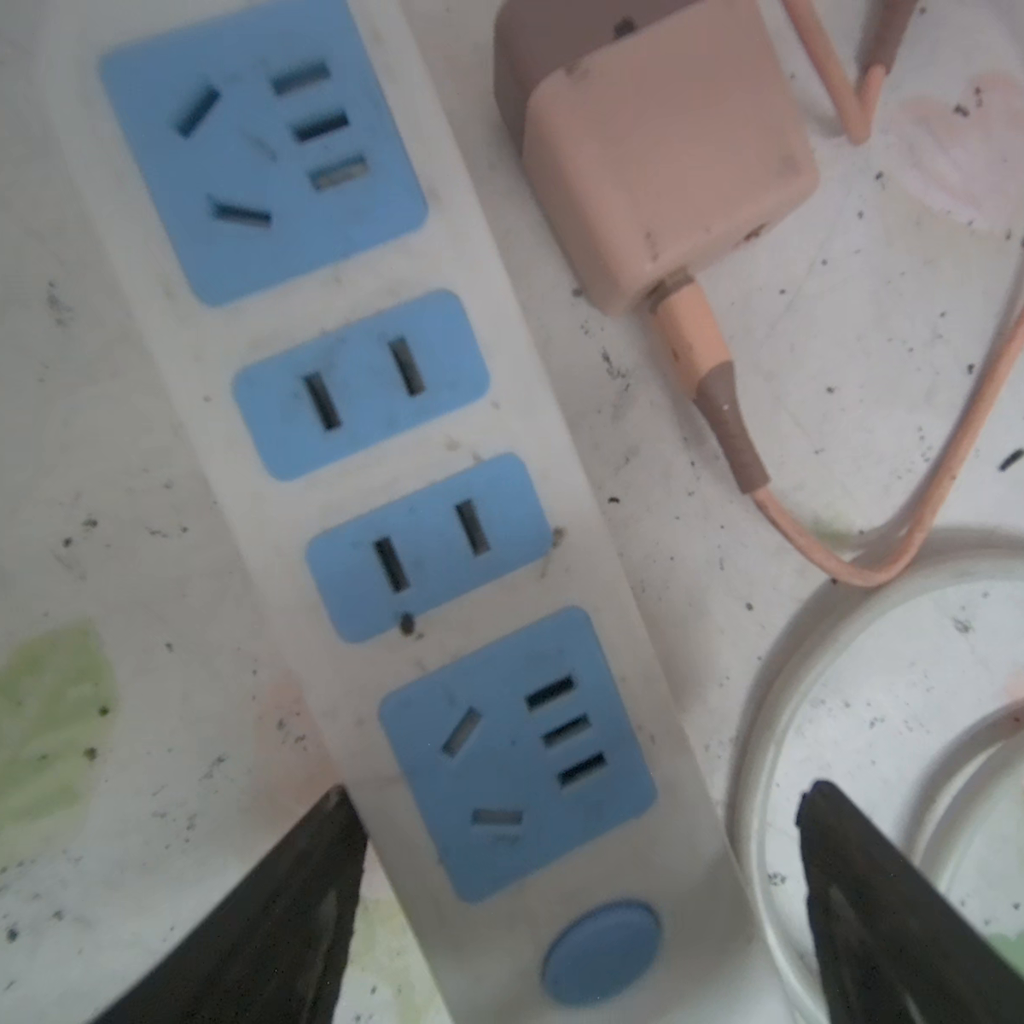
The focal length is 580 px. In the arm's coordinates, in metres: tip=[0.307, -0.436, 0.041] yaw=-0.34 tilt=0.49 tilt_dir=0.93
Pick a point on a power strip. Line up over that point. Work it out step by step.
Power strip: at (261, 154)
Where the gripper would land: (580, 825)
Gap right in the picture ≈ -0.045 m
Gap up in the picture ≈ 0.095 m
Picture right, in the arm's axes = (cos(yaw), sin(yaw)) = (cos(-0.34), sin(-0.34)) = (0.943, -0.333)
Picture up, in the arm's axes = (-sin(yaw), cos(yaw)) = (0.333, 0.943)
Move = gap right × picture right + gap up × picture up = -0.045 × (0.943, -0.333) + 0.095 × (0.333, 0.943) = (-0.011, 0.105) m
Target = tip + move = (0.307, -0.436) + (-0.011, 0.105) = (0.296, -0.331) m
Length of the move = √((-0.011)² + 0.105²) = 0.106 m
Lined up already (within 0.02 m)? 0.106 ≥ 0.02, so no
